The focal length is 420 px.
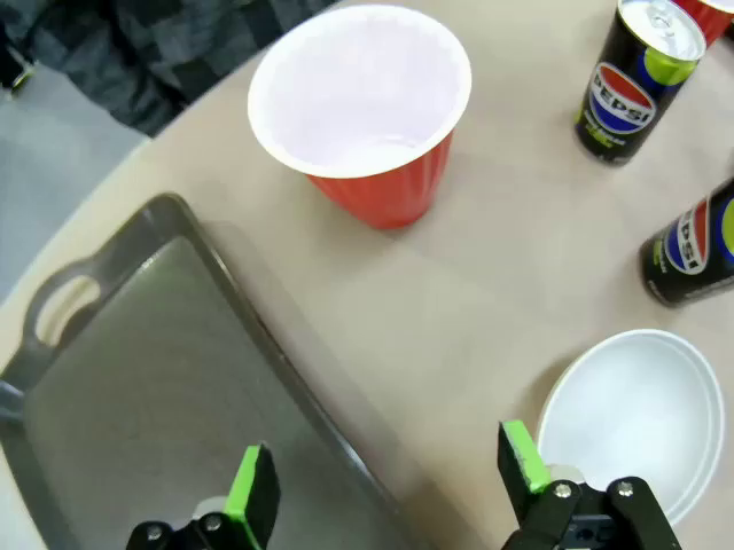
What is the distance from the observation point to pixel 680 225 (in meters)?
0.19

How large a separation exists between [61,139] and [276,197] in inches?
63.79

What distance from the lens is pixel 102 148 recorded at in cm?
126.0

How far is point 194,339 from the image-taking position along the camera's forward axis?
232 mm

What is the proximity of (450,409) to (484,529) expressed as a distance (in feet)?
0.27

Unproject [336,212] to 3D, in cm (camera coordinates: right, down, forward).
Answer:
(-1.4, -4.6, 26.4)

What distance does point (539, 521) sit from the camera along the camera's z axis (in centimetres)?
7.6

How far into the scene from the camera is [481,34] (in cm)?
29.3

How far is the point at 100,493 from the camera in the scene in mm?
223

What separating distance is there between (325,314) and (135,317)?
12.3 centimetres

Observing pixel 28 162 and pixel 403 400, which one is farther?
pixel 28 162

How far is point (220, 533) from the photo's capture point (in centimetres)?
8.7

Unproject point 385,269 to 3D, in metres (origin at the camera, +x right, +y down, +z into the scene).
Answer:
(0.017, -0.009, 0.254)

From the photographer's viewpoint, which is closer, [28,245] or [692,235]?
[692,235]

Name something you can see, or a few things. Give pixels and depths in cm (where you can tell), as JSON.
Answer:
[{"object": "red cup", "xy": [367, 115]}, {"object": "bowl", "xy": [642, 414], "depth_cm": 19.4}]

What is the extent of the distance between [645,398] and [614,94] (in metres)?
0.18

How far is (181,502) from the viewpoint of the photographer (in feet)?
0.71

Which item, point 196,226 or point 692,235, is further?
point 196,226
